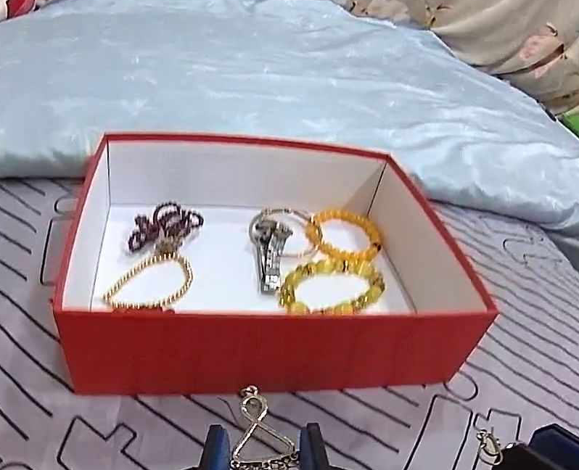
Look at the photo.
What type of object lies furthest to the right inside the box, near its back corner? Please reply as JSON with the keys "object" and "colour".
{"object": "beaded bracelet", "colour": "orange"}
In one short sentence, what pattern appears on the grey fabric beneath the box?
The grey fabric bears dark diagonal stripes and angular outlined shapes.
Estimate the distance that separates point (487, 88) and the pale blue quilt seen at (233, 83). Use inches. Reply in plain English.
In the real scene, point (487, 88) and the pale blue quilt seen at (233, 83) are separated by 28.8 inches, point to point.
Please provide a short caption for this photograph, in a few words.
Assorted jewellery in an open box
